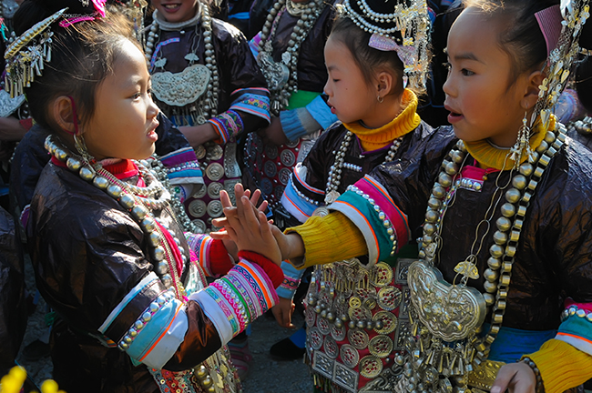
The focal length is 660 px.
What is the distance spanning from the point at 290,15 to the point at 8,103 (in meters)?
1.77

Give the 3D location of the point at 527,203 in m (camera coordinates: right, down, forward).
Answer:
(0.60, 0.02, 1.68)

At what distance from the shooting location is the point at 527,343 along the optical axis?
178 centimetres

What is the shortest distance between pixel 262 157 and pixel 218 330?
2398 mm

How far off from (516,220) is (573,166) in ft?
0.69

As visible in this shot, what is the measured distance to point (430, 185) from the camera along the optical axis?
2.06m

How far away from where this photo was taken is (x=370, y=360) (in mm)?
2486

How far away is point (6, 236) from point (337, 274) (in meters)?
1.21

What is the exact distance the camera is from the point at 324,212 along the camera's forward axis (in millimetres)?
2127

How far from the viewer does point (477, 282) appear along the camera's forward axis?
1.78 m

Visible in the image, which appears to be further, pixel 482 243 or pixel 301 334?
pixel 301 334

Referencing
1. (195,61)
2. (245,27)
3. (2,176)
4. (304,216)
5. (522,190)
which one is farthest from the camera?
(245,27)

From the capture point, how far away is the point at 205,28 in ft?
12.3

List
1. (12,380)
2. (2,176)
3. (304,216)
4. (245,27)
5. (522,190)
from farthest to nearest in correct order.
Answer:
(245,27)
(2,176)
(304,216)
(522,190)
(12,380)

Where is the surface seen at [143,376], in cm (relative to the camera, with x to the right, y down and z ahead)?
(-43, 51, 193)

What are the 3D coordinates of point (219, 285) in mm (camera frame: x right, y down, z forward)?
(-210, 244, 1845)

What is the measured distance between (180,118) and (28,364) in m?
1.73

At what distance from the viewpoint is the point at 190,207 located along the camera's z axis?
3614 millimetres

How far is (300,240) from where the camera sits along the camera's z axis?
6.60ft

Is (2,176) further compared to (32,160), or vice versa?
(2,176)

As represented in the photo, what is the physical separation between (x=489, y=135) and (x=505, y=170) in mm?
107

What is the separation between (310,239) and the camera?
6.60 ft

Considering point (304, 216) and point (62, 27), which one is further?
point (304, 216)
